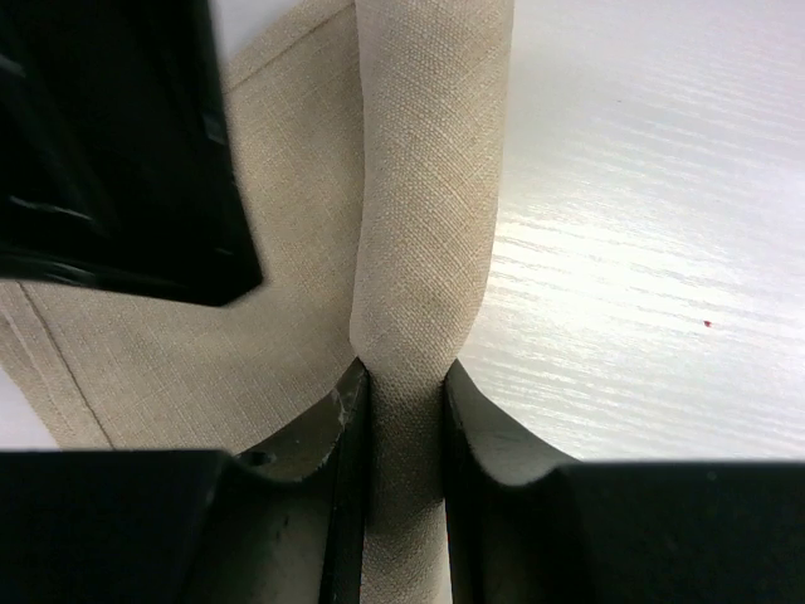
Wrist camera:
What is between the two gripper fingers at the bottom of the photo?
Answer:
A fold of the cloth is between the two gripper fingers.
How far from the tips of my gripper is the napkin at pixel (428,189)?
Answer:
approx 5.3 cm
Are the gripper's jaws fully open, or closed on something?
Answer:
Closed on something
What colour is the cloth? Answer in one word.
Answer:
Beige
